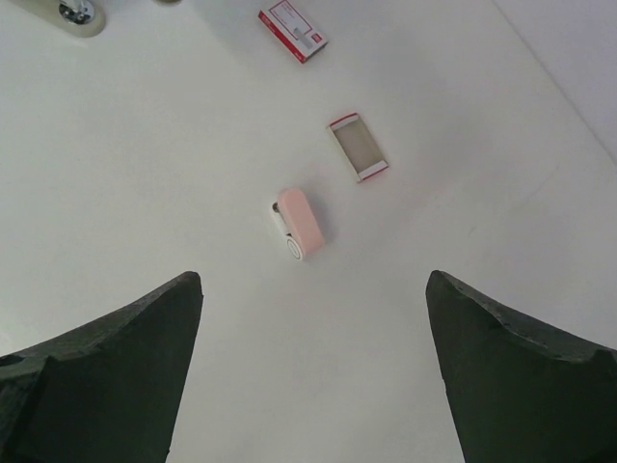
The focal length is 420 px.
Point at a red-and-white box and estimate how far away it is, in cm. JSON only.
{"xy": [282, 18], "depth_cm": 43.1}
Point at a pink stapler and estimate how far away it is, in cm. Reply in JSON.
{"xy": [293, 216], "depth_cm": 36.9}
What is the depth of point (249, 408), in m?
0.357
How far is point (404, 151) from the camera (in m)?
0.457
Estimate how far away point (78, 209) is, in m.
0.344
